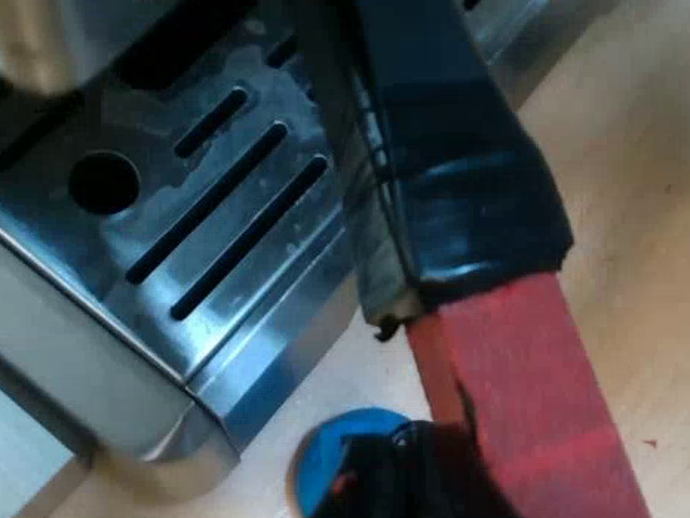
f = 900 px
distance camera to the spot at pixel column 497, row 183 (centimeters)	12
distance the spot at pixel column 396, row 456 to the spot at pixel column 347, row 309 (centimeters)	18
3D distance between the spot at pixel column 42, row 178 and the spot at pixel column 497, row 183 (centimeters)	17
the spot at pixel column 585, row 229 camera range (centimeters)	35
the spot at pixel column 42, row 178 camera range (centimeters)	25
